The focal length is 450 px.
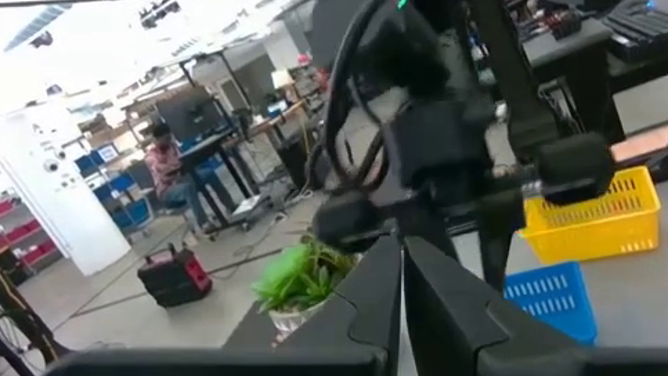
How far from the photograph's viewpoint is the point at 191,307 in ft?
11.401

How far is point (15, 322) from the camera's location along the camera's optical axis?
10.283 feet

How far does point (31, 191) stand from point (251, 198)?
2419 mm

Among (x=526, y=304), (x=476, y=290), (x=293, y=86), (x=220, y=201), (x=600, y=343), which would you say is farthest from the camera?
(x=293, y=86)

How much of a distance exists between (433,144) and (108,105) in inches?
221.72

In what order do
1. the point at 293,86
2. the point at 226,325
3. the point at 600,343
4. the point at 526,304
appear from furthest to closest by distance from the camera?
the point at 293,86
the point at 226,325
the point at 526,304
the point at 600,343

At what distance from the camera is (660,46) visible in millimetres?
837

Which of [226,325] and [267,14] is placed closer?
[226,325]

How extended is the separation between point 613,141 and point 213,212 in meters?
4.027

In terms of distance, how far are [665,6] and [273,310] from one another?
1138 millimetres

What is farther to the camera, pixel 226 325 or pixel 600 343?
pixel 226 325

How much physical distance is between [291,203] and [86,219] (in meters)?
2.542

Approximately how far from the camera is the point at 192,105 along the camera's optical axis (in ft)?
13.852

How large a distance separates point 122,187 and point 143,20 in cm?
192.0

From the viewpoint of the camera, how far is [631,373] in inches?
1.34

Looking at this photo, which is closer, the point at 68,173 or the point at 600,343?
the point at 600,343

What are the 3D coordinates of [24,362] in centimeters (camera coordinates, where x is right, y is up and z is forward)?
(-202.5, -114.4, 306.1)

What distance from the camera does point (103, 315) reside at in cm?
426.5

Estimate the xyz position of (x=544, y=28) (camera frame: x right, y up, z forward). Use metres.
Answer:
(0.560, 0.426, 1.146)

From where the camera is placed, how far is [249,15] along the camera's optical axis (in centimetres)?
488.1

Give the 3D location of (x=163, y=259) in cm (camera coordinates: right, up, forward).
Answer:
(-131.1, -54.8, 355.7)

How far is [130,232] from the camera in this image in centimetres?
549.9

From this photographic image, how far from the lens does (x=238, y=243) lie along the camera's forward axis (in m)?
4.246
